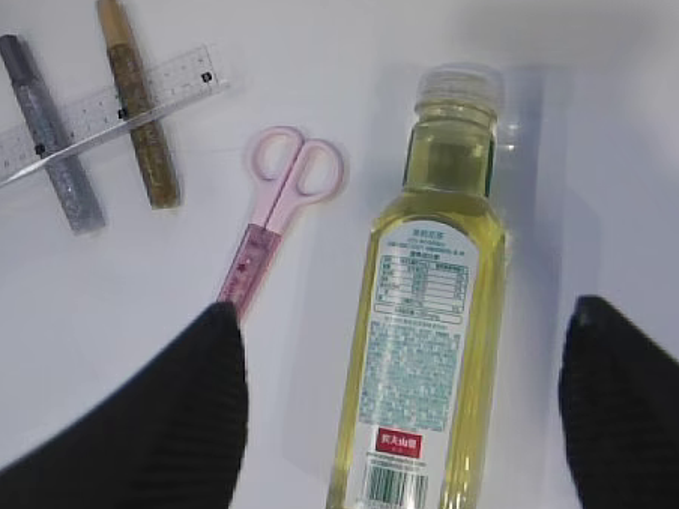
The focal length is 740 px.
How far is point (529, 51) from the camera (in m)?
0.387
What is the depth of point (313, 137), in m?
0.396
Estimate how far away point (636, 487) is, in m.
0.089
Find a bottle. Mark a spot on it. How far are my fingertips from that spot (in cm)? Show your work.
Where the fingertips would meet: pixel (400, 320), depth ≈ 12.1 cm
Bottle: pixel (427, 331), depth ≈ 30.1 cm
Ahead = object depth − fingertip depth = 30.1 − 12.1 = 18.0 cm
Right of the fingertips ≈ 0.9 cm
Down from the fingertips ≈ 4.2 cm
Distance = √(ahead² + right² + down²) = √(18.0² + 0.9² + 4.2²) = 18.5 cm
